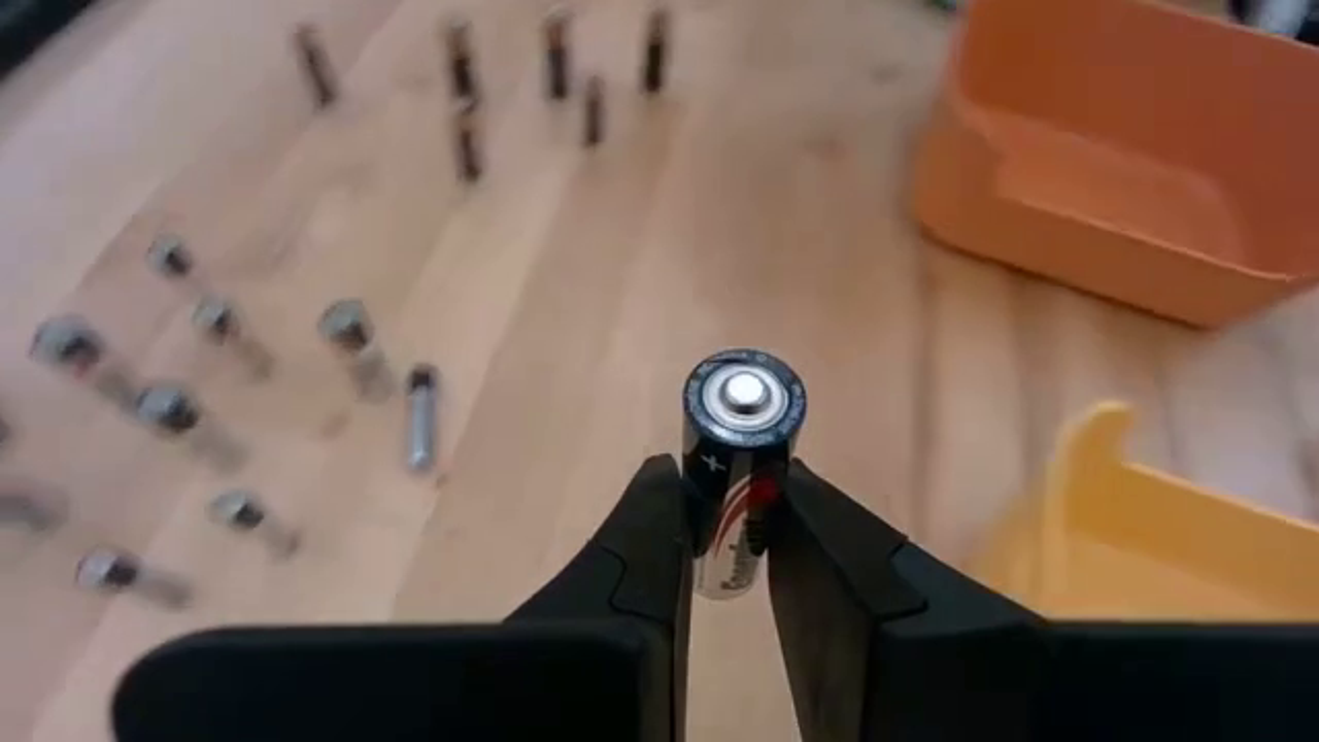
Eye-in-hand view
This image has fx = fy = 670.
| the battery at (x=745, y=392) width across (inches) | 0.5 |
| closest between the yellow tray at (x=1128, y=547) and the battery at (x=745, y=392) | battery |
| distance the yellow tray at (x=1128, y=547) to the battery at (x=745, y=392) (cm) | 26.7 |
